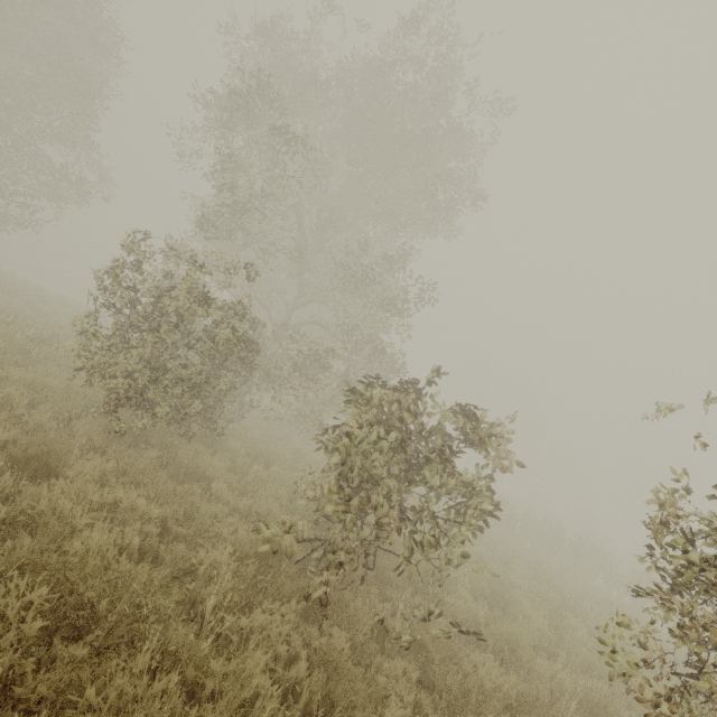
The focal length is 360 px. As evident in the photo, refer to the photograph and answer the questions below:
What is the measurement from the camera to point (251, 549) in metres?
4.65

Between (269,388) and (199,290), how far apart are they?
263 inches

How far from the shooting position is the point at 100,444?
597 cm

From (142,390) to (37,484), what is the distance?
99.6 inches

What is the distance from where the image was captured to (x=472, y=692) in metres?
3.92

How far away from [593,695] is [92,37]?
26.6 meters

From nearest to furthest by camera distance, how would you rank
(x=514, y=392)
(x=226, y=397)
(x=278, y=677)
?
(x=278, y=677), (x=226, y=397), (x=514, y=392)

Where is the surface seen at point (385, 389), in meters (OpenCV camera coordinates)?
(0.51, 0.57, 6.62)

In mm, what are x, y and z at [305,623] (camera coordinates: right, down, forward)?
(-664, 3308, 4477)

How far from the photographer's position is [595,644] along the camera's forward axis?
7773mm

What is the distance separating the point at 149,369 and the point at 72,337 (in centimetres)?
858

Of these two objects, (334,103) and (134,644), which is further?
(334,103)

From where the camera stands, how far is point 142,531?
4.46 metres

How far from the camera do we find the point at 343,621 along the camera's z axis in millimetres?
4320

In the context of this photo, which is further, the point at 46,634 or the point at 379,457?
the point at 379,457

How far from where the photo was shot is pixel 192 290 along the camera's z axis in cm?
649

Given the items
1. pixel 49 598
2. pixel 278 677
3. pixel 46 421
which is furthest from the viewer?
pixel 46 421

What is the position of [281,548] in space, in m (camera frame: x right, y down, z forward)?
(-1.13, 2.80, 5.28)

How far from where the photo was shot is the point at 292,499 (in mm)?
8562
